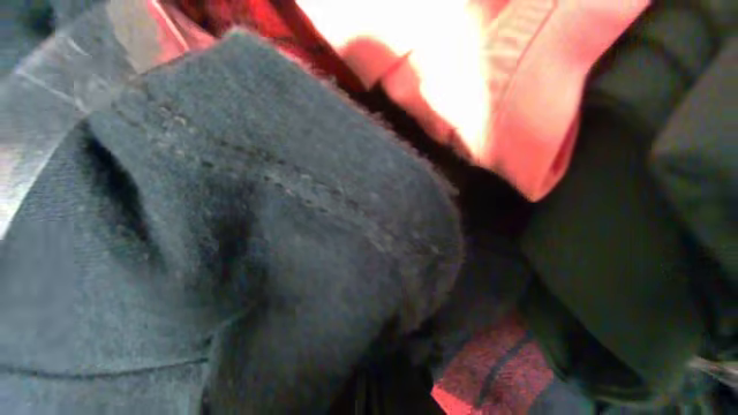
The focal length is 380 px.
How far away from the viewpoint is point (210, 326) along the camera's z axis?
3.23 inches

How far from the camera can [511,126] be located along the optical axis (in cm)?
8.5

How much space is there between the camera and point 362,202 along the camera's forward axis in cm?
8.2

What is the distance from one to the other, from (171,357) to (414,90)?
84mm

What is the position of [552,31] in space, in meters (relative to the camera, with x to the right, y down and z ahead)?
(0.040, -0.038, 0.080)

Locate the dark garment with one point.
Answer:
[231, 231]

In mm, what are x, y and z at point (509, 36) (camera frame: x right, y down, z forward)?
(32, -38, 83)

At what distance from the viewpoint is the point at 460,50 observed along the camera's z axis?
87mm

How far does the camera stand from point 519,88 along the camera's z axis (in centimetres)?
8.3

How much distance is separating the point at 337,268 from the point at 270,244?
0.051 ft

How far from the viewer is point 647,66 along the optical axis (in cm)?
7.5

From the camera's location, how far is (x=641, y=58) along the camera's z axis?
0.076 metres

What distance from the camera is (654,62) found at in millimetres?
75

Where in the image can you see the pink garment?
[462,69]

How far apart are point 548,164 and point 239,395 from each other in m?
0.082

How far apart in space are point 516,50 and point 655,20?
27 mm
